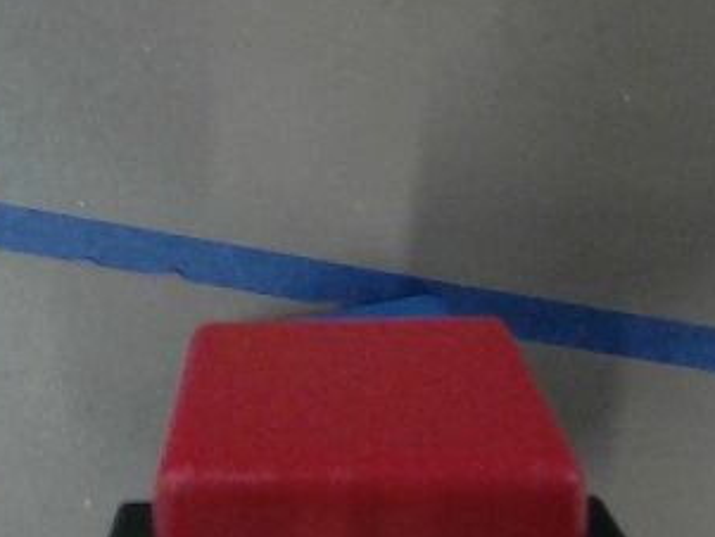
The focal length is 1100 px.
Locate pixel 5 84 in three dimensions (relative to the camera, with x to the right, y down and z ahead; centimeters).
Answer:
(-7.2, -3.7, 21.9)

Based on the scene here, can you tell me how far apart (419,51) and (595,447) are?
96mm

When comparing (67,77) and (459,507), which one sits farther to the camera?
(67,77)

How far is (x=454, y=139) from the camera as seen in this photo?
0.228 meters

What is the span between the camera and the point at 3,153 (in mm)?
223

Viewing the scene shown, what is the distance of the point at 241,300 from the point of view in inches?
9.30

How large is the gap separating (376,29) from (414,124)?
0.021 metres

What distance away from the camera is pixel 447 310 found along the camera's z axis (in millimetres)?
239

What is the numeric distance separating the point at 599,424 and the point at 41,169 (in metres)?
0.132

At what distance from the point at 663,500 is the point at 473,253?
0.236 ft

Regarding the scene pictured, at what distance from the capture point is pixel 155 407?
24.2 cm

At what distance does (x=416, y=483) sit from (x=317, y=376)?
1.26 inches

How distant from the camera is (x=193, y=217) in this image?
23.0 centimetres

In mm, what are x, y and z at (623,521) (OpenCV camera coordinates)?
(59, 56, 257)

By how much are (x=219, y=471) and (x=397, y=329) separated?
0.174 ft

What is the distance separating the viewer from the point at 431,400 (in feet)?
0.501

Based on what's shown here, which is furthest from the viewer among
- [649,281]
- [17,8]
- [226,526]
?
[649,281]

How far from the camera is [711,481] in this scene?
0.255 m

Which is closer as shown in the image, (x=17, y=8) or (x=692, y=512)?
(x=17, y=8)

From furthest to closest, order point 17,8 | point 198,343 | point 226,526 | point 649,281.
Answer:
point 649,281
point 17,8
point 198,343
point 226,526

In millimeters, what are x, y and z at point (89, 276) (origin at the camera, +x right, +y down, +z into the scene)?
(-57, 2, 233)

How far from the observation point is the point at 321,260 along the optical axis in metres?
0.235
